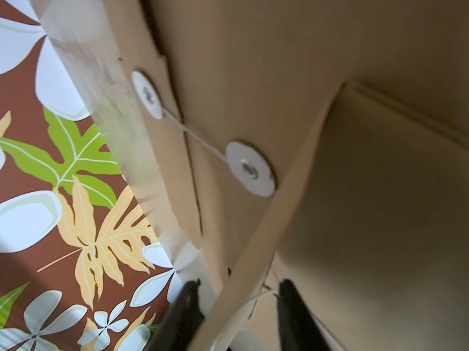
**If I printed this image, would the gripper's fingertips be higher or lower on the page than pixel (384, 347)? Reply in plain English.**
The gripper's fingertips are higher in the image.

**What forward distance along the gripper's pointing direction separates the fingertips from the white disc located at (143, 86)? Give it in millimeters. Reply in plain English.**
Projected onto the approach axis, the distance from the fingertips to the white disc located at (143, 86) comes to 64 millimeters.

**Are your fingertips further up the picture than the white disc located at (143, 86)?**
No.

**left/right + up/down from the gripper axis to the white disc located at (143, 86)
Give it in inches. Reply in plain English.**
To line the gripper up with the white disc located at (143, 86) in its own frame, it should move 1.8 inches to the left and 2.1 inches up.

